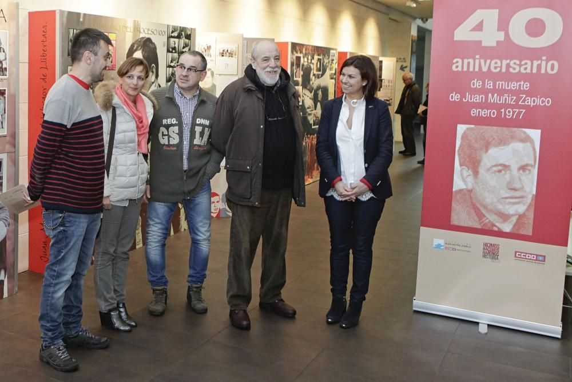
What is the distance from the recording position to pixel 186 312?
386 centimetres

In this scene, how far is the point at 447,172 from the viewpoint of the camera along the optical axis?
3.82 metres

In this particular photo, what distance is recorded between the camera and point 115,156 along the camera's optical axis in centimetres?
336

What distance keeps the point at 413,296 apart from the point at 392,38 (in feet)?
44.4

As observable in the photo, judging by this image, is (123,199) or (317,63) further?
(317,63)

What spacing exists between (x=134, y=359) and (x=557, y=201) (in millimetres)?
2471

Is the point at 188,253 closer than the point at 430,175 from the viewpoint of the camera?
No

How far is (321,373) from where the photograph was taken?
3.10 m

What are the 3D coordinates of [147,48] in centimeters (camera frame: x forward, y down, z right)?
(509, -115, -112)

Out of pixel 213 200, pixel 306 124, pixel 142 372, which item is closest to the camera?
pixel 142 372

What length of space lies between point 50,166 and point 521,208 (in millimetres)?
2575

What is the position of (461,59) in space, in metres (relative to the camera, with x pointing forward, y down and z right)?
(3.69, -0.77, 1.03)

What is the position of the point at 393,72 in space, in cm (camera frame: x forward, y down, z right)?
(1380, -260, 237)

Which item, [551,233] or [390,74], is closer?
[551,233]

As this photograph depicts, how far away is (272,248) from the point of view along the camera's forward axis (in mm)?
3822

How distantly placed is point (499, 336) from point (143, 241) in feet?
10.0

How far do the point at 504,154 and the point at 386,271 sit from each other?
1.55 metres

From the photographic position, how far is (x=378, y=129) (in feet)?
11.8

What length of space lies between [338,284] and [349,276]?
0.94m

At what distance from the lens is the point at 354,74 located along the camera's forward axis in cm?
355

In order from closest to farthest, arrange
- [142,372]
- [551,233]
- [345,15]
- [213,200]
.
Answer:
1. [142,372]
2. [551,233]
3. [213,200]
4. [345,15]

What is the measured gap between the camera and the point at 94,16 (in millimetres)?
4504

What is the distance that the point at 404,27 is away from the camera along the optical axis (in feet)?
55.0
